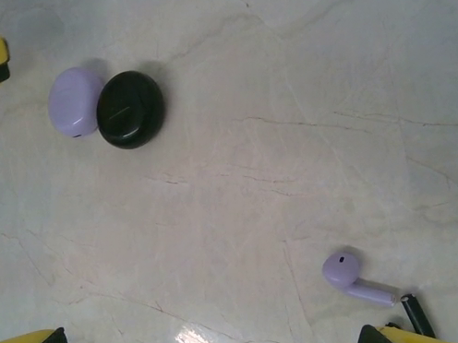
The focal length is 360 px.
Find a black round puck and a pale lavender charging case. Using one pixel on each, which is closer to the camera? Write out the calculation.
Black round puck: pixel (131, 108), depth ≈ 22.0 cm
Pale lavender charging case: pixel (76, 89), depth ≈ 25.0 cm
Compare the depths: 22.0 < 25.0
Answer: black round puck
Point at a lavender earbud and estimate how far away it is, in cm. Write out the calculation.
Location: (341, 269)
Edge pixels: (329, 257), (379, 304)
Size in the image = √((379 - 329)² + (304 - 257)²) = 69 px
Actual size ≈ 2.9 cm
Depth = focal length × actual size / size in the image = 360 × 2.9 / 69 = 15.1 cm
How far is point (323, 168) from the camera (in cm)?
17.7
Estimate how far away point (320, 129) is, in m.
0.18
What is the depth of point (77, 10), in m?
0.28
